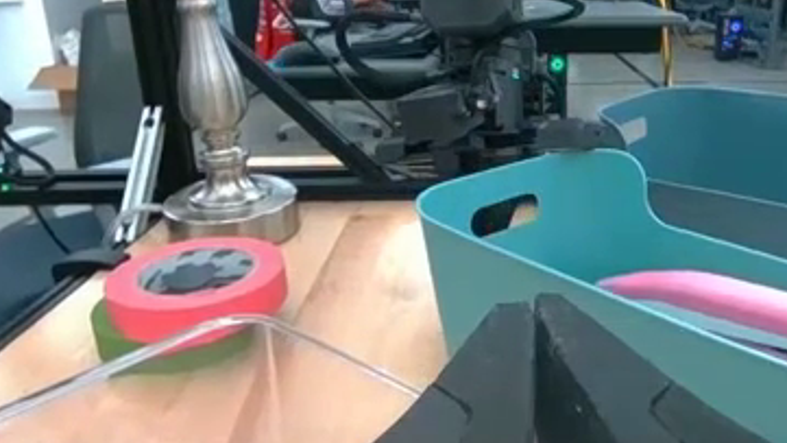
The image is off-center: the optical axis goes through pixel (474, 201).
Roughly where is the green tape roll relative to the camera, in centimetres? Use x right, y down, z forward for the axes and give x, y, z. (-18.3, 10.2, 45.7)
Assuming camera axes x right, y down, z forward, what's the position vector of the pink stapler with respect to the gripper fingertips, in centimetres? (15.0, 4.1, 24.4)
